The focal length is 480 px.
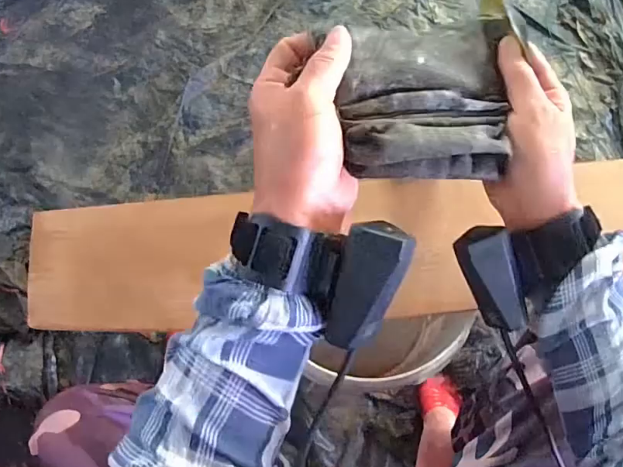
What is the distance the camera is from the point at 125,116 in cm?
110.3

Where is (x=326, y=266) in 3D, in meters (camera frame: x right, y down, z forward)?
(0.008, 0.018, 0.260)

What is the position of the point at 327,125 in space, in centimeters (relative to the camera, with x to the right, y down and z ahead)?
(0.9, -5.9, 25.5)

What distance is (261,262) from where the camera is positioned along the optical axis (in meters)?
0.25

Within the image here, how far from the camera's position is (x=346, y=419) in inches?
33.62

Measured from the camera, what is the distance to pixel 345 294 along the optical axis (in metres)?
0.25

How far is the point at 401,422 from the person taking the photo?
851 mm

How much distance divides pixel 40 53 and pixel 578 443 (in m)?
1.56

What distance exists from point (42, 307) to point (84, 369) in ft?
1.33

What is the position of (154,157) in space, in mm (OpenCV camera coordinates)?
(-364, -174, 1056)

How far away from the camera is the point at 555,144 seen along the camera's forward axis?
0.859 ft

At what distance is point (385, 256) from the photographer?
242 mm

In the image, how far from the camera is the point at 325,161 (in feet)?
0.84

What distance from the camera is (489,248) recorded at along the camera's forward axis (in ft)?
0.91
